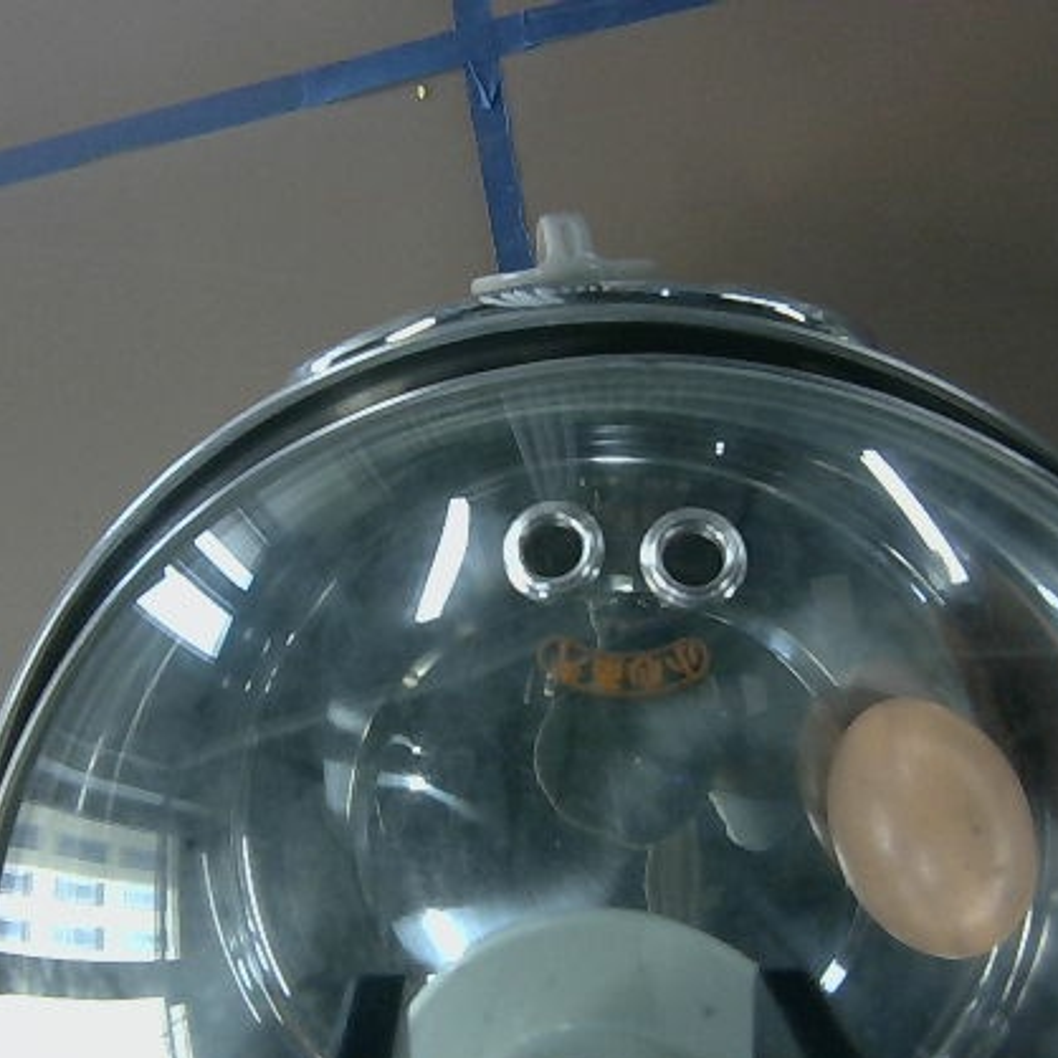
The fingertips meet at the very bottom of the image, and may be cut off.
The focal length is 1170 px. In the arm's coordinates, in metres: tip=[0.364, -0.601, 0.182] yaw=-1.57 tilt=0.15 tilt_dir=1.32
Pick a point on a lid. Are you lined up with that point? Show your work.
Lid: pixel (965, 803)
Going straight down, the gripper lands at: (578, 1039)
Offset right in the image ≈ 0.075 m
Offset up in the image ≈ 0.010 m
Image right, in the arm's axes = (cos(yaw), sin(yaw)) = (cos(-1.57), sin(-1.57)) = (0.001, -1.000)
Image up, in the arm's axes = (-sin(yaw), cos(yaw)) = (1.000, 0.001)
Move = offset right * image right + offset up * image up = 0.075 * (0.001, -1.000) + 0.010 * (1.000, 0.001) = (0.010, -0.075) m
Goal = tip + move = (0.364, -0.601) + (0.010, -0.075) = (0.374, -0.676) m
Distance to move = sqrt(0.010^2 + (-0.075)^2) = 0.076 m
Lined up (within 0.02 m)? 0.076 >= 0.02, so no
